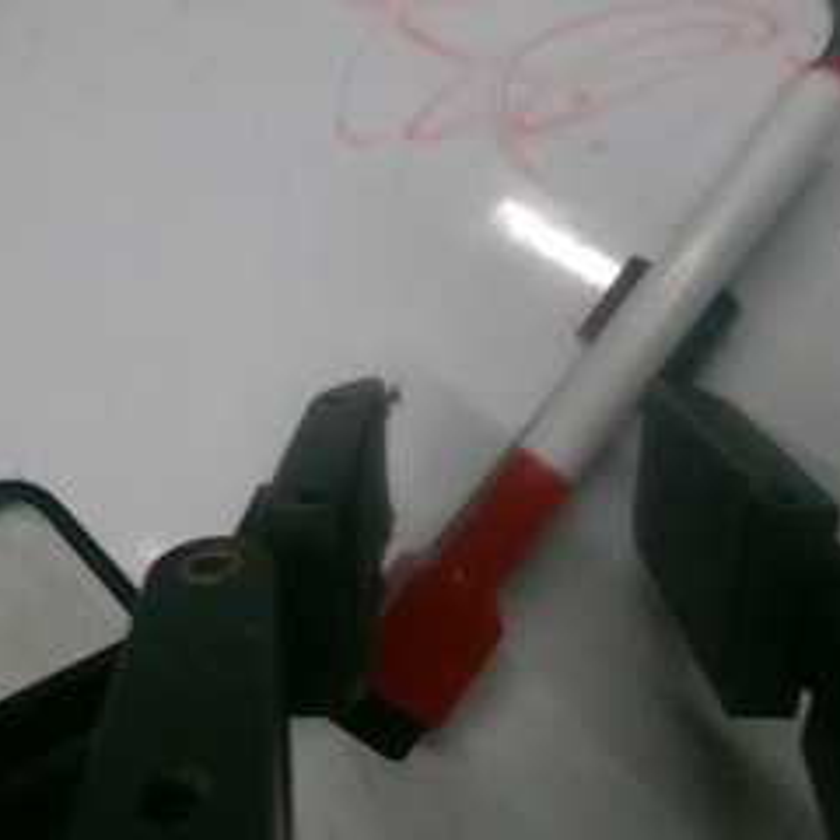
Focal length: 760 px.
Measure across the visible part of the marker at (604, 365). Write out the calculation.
Physical span ≈ 12.3 cm
Edges: (358, 737), (801, 70)
Apparent span = √((801 - 358)² + (737 - 70)²) = 801 px
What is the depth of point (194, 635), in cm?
6.0
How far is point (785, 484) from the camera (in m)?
0.072
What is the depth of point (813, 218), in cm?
12.1
